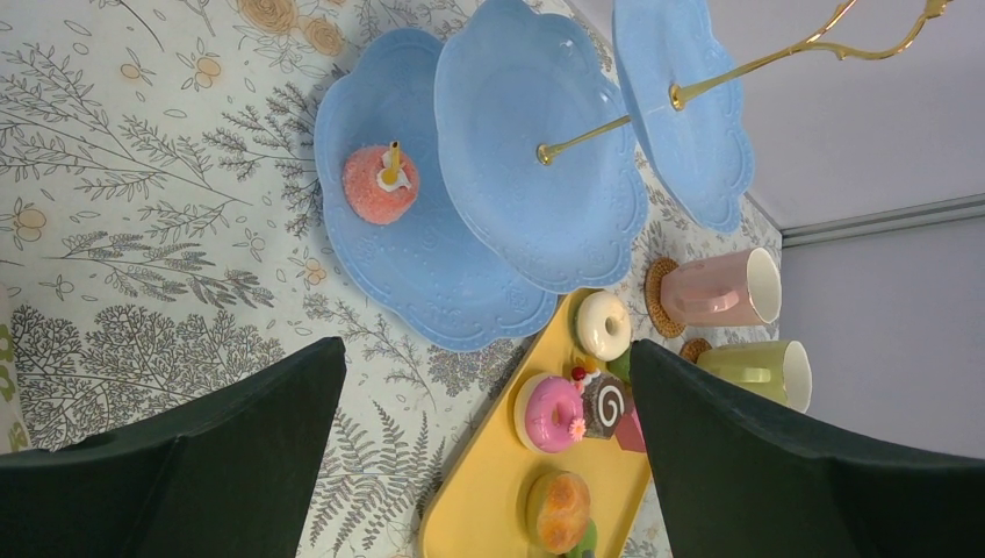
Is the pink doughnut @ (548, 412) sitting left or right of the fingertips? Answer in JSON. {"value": "right"}
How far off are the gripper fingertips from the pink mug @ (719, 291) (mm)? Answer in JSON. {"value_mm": 438}
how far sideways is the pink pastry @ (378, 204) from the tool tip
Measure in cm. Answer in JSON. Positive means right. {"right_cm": -8}
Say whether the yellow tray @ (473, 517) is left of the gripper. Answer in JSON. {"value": true}
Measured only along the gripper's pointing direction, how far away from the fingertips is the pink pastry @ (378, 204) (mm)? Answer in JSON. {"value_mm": 179}
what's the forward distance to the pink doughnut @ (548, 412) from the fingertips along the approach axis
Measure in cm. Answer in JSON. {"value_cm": 10}
